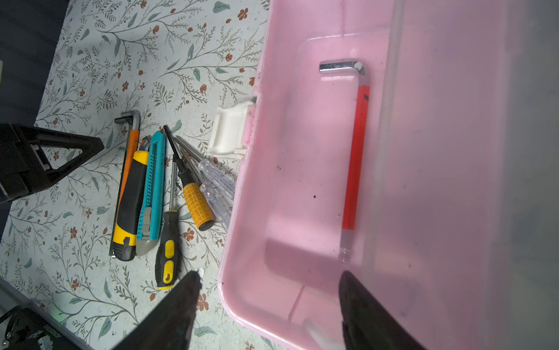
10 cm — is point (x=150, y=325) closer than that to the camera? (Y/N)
Y
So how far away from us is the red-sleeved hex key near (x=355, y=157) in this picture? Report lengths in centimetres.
About 18.2 cm from the camera.
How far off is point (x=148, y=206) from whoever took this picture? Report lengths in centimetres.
27.1 cm or so.
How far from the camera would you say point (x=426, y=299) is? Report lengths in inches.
Somewhere near 6.1 in.
